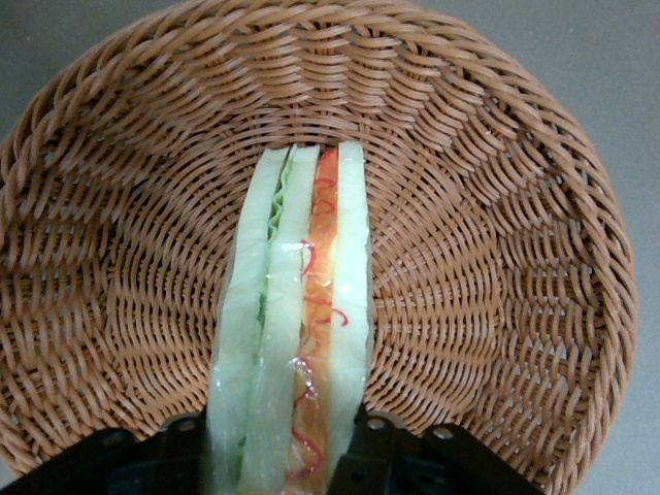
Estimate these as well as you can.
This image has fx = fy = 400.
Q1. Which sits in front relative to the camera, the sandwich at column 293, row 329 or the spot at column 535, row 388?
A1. the sandwich at column 293, row 329

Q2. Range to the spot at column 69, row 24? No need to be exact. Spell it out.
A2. twenty centimetres

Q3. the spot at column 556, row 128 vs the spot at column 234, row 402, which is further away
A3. the spot at column 556, row 128

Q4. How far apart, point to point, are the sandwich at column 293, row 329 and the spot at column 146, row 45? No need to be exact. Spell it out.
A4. twelve centimetres

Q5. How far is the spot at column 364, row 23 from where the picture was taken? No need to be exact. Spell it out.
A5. fifteen centimetres

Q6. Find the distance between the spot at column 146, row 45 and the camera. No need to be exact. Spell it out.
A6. fifteen centimetres

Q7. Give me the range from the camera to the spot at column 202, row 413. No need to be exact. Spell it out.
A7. eleven centimetres

